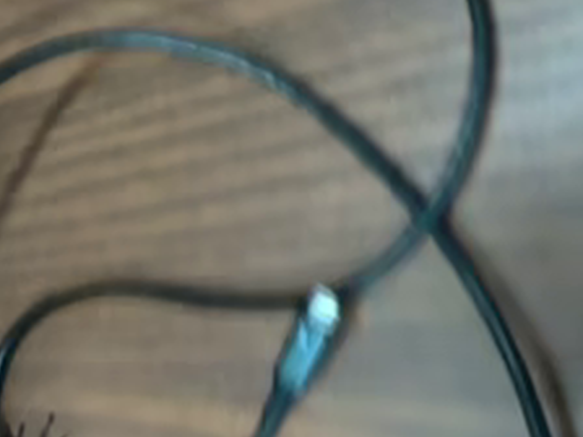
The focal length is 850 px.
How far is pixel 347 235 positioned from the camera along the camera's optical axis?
0.742 feet

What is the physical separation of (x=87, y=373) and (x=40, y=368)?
0.059ft

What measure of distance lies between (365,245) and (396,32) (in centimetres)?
5.6

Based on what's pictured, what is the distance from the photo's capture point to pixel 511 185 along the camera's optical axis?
20.4 cm

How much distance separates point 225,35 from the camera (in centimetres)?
23.6

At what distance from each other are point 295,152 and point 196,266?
0.05 m

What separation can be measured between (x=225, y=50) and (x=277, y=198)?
0.144 feet

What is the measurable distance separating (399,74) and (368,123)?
0.01m

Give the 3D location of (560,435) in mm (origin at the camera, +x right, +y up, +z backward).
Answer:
(67, -54, -206)

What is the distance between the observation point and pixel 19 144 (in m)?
0.27

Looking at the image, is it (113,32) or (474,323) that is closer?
(474,323)

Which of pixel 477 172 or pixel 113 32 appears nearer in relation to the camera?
pixel 477 172

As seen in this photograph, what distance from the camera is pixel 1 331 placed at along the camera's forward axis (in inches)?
11.22

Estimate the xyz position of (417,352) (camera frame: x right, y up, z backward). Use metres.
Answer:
(0.033, -0.035, -0.221)

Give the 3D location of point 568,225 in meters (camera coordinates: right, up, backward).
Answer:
(0.067, -0.002, -0.199)

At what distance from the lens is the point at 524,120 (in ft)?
0.66

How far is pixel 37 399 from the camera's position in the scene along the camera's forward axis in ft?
0.92

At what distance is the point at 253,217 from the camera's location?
0.782 ft

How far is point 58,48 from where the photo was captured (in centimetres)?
26.2

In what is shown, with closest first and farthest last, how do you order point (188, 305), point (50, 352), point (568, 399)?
point (568, 399)
point (188, 305)
point (50, 352)

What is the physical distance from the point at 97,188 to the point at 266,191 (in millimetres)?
57

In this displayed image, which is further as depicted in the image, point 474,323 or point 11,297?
point 11,297

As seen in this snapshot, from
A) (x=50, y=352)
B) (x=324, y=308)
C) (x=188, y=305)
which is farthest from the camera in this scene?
(x=50, y=352)
